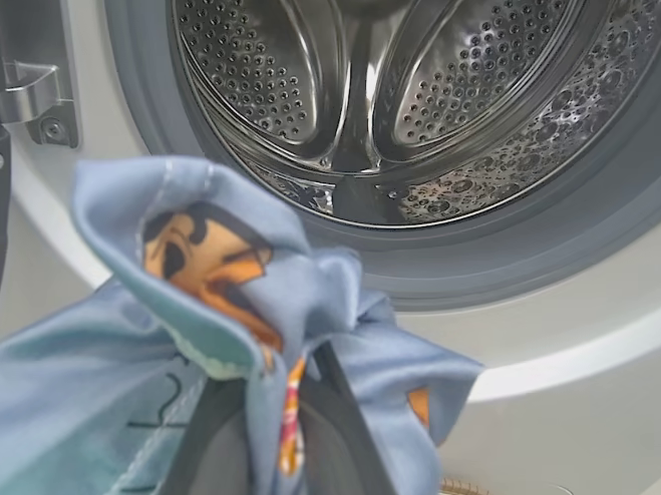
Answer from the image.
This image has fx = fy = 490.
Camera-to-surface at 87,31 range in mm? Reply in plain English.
The distance from the camera to the surface at 87,31 is 192 mm.

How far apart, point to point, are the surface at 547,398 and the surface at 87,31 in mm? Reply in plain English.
The actual distance between the surface at 547,398 and the surface at 87,31 is close to 322 mm.

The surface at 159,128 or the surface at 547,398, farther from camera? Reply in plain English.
Between the surface at 159,128 and the surface at 547,398, the more distant from the lens is the surface at 547,398.

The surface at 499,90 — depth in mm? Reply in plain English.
The depth of the surface at 499,90 is 505 mm.

